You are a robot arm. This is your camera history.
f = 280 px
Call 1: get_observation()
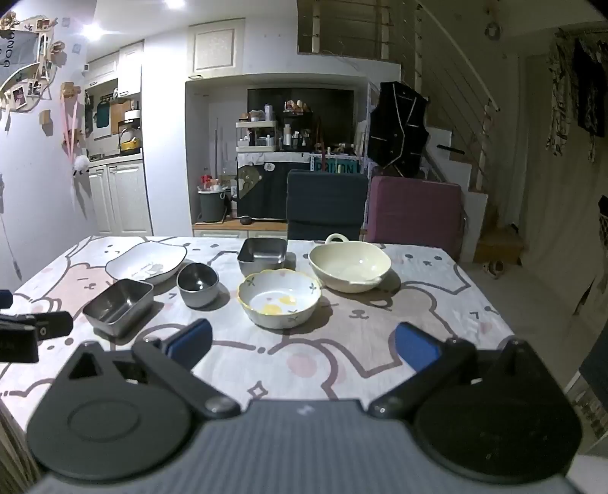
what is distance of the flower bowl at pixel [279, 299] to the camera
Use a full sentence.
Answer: The camera sees the flower bowl at pixel [279, 299] at a depth of 0.56 m.
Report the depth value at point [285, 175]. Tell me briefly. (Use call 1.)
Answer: Looking through the camera, point [285, 175] is about 2.27 m away.
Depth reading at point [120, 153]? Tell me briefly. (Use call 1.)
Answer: The camera sees point [120, 153] at a depth of 2.16 m.
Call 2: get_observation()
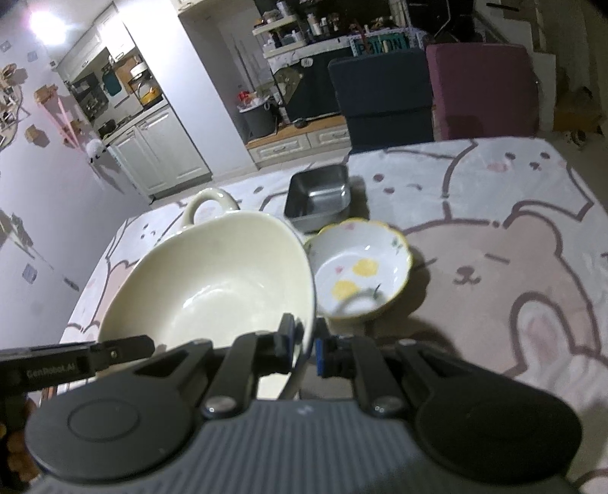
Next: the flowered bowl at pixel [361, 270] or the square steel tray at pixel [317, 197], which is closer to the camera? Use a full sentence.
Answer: Of the two, the flowered bowl at pixel [361, 270] and the square steel tray at pixel [317, 197], the one nearest the camera is the flowered bowl.
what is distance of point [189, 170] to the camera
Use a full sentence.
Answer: The estimated depth of point [189, 170] from the camera is 2.46 m.
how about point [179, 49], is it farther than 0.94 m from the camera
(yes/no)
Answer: yes
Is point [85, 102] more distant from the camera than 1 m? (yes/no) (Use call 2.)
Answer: yes
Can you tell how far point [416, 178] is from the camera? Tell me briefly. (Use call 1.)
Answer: The range from the camera to point [416, 178] is 2.14 m.
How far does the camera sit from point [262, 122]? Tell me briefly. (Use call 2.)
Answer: Point [262, 122] appears at a camera distance of 2.04 m.
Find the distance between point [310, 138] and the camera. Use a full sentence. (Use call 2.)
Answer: The estimated depth of point [310, 138] from the camera is 2.07 m.
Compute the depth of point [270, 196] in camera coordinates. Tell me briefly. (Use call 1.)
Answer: The distance from the camera to point [270, 196] is 2.35 m.
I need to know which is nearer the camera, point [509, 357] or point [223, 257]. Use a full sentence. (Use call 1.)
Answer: Of point [509, 357] and point [223, 257], the one in front from the camera's view is point [509, 357].
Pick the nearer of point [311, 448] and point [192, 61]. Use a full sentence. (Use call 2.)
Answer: Of point [311, 448] and point [192, 61], the one in front from the camera's view is point [311, 448].
